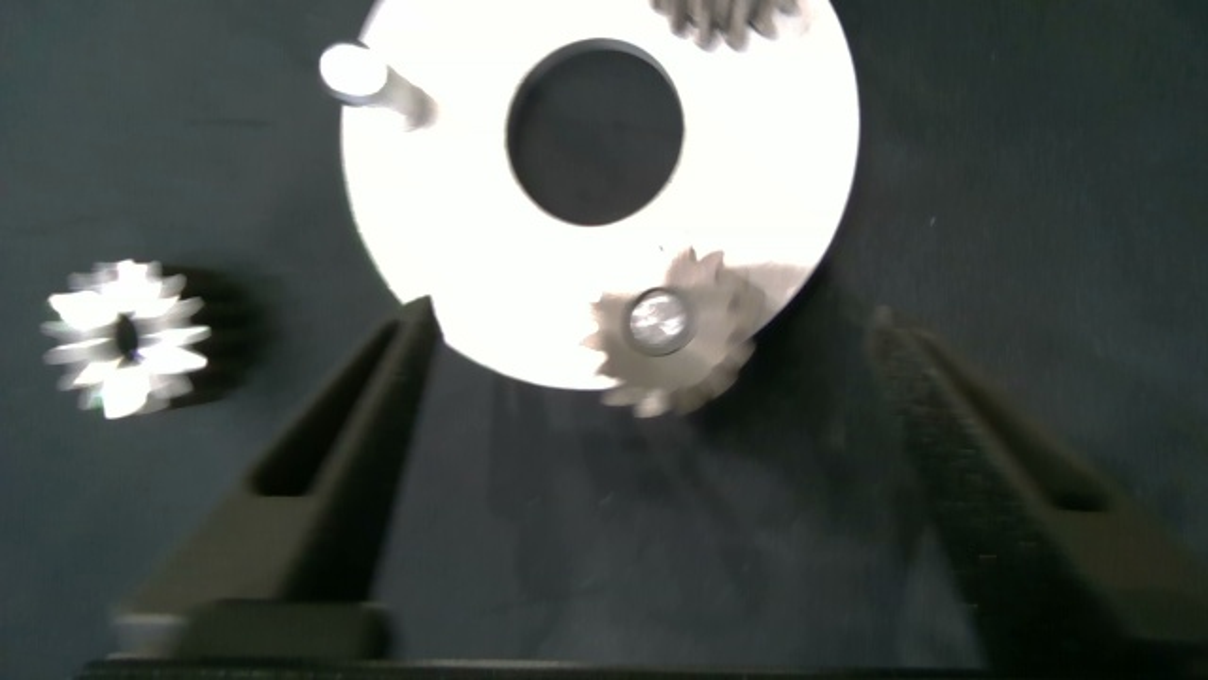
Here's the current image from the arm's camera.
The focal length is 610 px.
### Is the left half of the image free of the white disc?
yes

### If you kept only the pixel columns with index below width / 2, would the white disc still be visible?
no

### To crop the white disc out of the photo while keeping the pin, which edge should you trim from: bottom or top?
top

